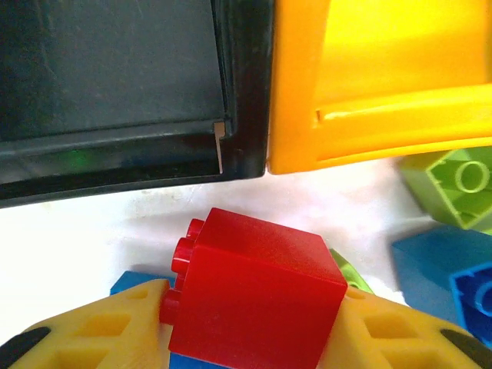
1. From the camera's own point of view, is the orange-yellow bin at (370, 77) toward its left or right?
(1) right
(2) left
(1)
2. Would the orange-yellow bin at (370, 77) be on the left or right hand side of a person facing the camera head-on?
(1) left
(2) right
(1)
